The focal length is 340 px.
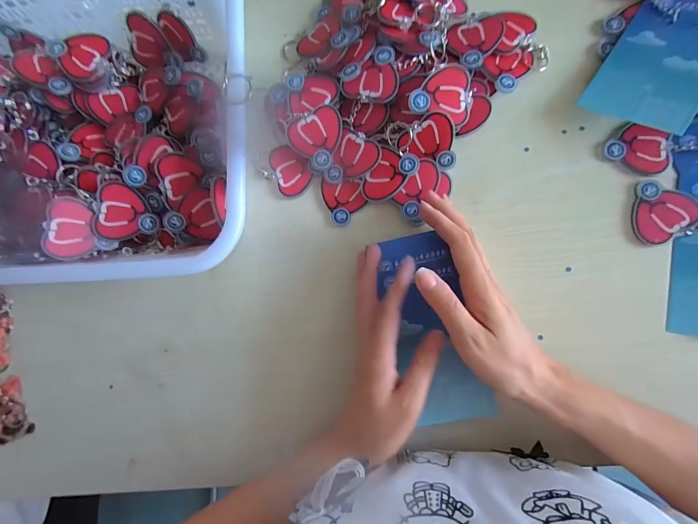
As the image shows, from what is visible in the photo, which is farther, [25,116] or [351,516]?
[25,116]

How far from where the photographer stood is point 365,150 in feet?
1.05

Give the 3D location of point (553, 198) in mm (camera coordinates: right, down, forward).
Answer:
(186, -58, 314)

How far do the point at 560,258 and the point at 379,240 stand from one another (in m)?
0.16

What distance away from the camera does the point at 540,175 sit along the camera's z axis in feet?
1.04

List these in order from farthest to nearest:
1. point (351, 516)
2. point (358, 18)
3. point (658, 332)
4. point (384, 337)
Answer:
point (358, 18) → point (658, 332) → point (384, 337) → point (351, 516)

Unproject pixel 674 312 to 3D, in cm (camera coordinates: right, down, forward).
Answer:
(27.8, 4.3, 29.4)

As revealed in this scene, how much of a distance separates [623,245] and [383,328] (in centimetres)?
22.9

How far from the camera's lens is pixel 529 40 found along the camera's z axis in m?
0.32

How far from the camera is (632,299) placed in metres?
0.30

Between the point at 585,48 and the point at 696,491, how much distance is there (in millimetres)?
360

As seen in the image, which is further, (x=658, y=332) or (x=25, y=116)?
(x=25, y=116)

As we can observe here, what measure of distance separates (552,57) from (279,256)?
1.055ft

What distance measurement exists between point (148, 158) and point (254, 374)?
0.733 ft

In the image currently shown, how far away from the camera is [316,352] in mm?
327

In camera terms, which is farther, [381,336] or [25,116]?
[25,116]

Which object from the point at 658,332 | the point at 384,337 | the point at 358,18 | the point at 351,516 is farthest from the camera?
the point at 358,18

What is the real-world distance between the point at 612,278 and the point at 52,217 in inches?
19.20

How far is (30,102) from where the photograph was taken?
1.128ft

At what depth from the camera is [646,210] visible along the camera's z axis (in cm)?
30.1

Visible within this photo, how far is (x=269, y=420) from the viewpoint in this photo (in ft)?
1.05

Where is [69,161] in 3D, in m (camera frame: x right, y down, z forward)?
(-0.273, -0.098, 0.336)

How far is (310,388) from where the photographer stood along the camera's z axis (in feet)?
1.05
